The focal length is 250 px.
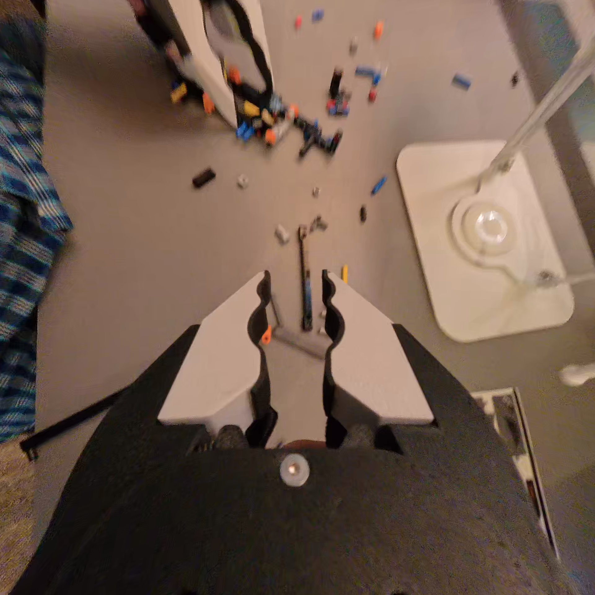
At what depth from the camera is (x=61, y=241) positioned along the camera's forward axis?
211 millimetres

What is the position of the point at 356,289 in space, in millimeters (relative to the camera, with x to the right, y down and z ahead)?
(59, -8, 249)

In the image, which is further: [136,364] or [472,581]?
[136,364]

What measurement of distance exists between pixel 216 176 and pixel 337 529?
0.280m

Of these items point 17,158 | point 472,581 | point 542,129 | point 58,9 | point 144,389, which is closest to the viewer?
point 472,581

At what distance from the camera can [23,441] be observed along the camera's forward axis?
0.181 meters

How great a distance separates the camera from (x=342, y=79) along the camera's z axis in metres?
0.299

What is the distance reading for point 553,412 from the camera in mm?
250

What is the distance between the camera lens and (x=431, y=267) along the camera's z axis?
26.1 cm

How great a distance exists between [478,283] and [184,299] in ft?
0.971

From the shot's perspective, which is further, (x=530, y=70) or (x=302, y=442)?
(x=530, y=70)

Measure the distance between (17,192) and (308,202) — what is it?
0.747ft

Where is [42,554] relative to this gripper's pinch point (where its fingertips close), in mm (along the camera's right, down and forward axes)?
(-43, 58, -111)

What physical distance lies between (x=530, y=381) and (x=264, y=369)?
1.020 ft

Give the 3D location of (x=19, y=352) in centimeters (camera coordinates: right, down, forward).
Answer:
(-25.2, 5.0, 22.6)

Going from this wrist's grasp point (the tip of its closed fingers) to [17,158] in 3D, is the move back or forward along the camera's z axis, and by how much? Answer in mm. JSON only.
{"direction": "forward", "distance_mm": 33}

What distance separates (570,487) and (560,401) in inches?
3.04

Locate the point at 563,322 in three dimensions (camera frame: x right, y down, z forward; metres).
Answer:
(0.286, 0.027, 0.268)

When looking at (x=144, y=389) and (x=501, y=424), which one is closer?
(x=144, y=389)

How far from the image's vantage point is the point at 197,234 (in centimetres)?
23.7

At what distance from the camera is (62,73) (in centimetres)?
25.1

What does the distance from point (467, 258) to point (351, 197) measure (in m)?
0.140

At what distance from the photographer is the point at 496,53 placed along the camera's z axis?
345mm

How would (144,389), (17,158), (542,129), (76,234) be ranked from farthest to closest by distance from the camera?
1. (542,129)
2. (76,234)
3. (17,158)
4. (144,389)

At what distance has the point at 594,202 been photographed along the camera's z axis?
1.030 ft

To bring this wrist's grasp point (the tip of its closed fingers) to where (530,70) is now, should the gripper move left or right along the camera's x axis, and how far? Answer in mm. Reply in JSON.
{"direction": "right", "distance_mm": 323}

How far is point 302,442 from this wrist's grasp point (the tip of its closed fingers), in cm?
15.2
